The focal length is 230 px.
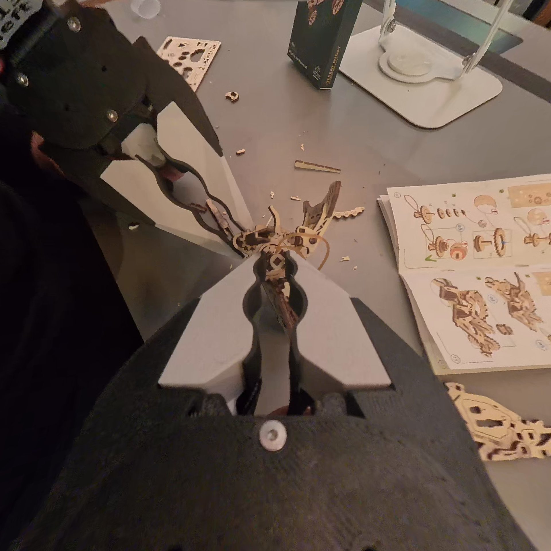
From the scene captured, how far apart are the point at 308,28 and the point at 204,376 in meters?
0.423

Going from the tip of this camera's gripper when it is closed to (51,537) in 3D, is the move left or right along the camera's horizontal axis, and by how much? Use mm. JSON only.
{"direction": "left", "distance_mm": 38}

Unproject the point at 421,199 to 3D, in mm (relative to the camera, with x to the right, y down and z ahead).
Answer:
(142, -74, 225)

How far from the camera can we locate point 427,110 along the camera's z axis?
0.991ft

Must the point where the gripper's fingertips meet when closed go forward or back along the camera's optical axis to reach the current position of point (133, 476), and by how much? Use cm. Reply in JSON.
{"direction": "back", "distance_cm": 10.9}

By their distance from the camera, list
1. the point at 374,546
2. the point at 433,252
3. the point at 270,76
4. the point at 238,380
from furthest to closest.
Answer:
the point at 270,76, the point at 433,252, the point at 238,380, the point at 374,546

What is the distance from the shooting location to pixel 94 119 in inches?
5.25

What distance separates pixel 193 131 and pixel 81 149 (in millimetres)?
66

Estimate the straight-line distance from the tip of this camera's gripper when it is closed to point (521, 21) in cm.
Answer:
64.8

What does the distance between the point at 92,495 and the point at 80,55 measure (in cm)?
19.4

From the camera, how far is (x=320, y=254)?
0.734 ft

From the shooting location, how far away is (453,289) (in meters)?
0.198

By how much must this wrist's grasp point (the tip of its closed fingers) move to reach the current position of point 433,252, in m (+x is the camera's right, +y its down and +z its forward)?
(0.146, -0.006, 0.061)

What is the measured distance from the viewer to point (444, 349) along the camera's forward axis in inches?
6.65

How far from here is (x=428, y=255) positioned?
21.4cm

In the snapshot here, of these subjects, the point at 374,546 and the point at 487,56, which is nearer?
the point at 374,546

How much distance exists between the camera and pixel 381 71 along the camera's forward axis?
0.336 metres

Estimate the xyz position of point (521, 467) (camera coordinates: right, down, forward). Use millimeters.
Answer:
(167, 130, 157)

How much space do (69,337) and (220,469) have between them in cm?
20.0

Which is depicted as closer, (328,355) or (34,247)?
(328,355)

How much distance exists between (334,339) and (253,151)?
0.884 ft

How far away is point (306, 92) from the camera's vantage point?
0.323 metres

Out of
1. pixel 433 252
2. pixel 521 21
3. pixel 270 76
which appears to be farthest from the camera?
pixel 521 21

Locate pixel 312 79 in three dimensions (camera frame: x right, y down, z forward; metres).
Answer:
(0.052, -0.273, 0.321)

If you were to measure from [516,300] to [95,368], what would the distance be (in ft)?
1.153

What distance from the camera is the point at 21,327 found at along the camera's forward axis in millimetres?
146

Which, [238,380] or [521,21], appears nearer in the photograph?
[238,380]
